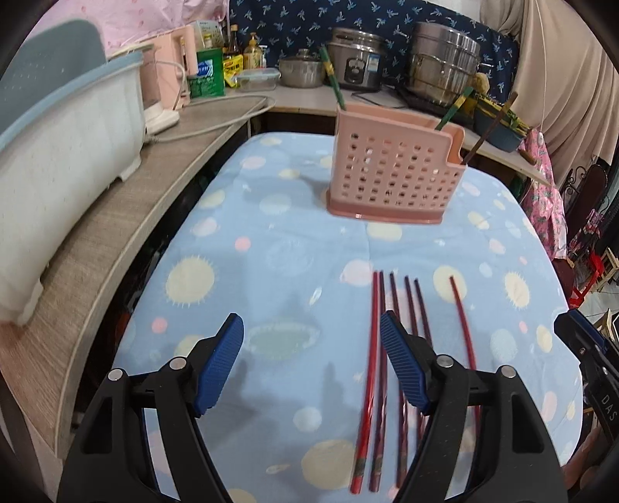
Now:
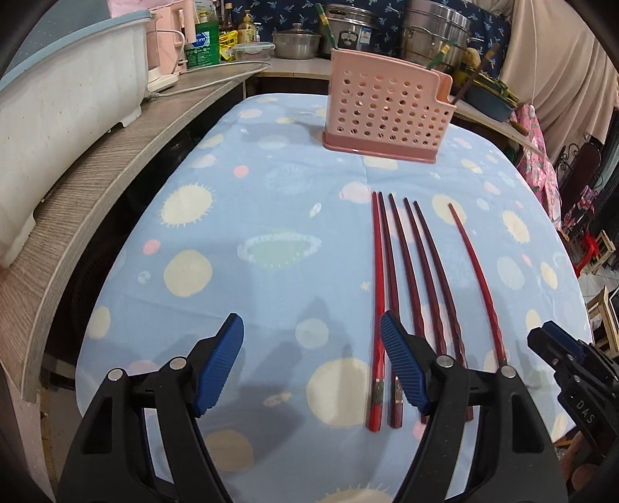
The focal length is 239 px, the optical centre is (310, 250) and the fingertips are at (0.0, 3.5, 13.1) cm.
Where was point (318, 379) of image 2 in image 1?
[311, 456]
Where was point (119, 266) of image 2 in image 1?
[129, 340]
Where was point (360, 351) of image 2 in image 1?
[349, 434]
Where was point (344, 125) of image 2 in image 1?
[348, 192]
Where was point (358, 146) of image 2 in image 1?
[363, 211]
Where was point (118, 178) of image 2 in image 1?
[120, 260]
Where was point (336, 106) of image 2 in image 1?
[341, 171]
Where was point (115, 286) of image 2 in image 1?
[128, 361]
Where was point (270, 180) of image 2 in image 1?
[271, 257]
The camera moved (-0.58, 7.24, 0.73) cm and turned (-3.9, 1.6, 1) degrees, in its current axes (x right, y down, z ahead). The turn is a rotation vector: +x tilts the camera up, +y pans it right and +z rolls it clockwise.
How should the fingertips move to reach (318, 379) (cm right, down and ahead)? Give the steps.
Same point in image 1: (311, 456)
Lens distortion: too large to triangulate
Depth by eye: about 14.9 cm
Right of the camera: about 0.5 cm
Down from the camera: about 9.0 cm
From the fingertips = (right, down, depth) - fingertips = (0.5, 9.0, 14.9) - (0.0, 3.5, 13.1) = (0.5, 5.5, 1.8) cm
Is that point where the fingertips would close? no
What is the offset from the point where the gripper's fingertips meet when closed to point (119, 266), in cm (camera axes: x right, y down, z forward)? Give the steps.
Same point in image 1: (129, 340)
Lens distortion: too large to triangulate
Depth by eye: about 18.7 cm
Right of the camera: about -19.6 cm
Down from the camera: about 1.6 cm
From the fingertips = (right, down, depth) - fingertips = (-19.6, 1.6, 18.7) - (0.0, 3.5, 13.1) = (-19.6, -1.9, 5.6) cm
Is that point where the fingertips would close? no
